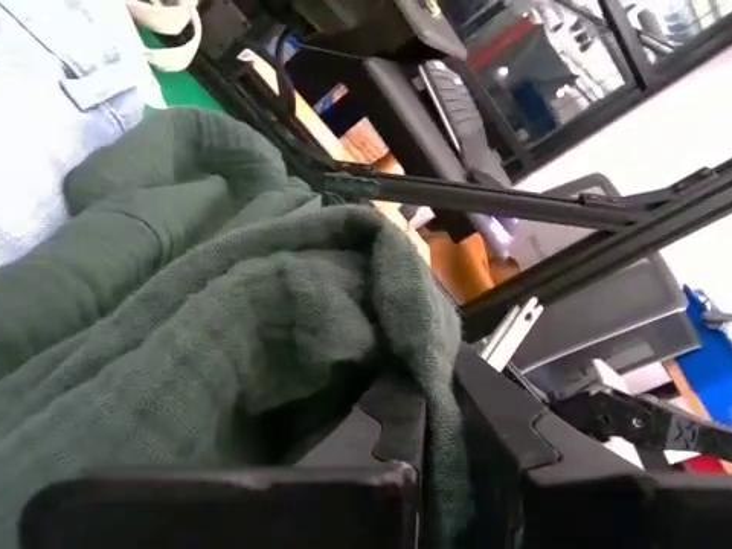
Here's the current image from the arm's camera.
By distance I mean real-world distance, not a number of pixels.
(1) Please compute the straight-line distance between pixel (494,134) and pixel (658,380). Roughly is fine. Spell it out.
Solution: One hundred ninety centimetres
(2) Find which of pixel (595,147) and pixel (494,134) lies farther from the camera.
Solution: Pixel (494,134)
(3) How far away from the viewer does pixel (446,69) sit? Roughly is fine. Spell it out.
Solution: Ninety-five centimetres
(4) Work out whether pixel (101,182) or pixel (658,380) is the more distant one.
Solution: Pixel (658,380)
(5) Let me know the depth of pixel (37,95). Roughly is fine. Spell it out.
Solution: Nineteen centimetres
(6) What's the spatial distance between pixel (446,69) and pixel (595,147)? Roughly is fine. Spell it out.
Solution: Two hundred thirty-one centimetres
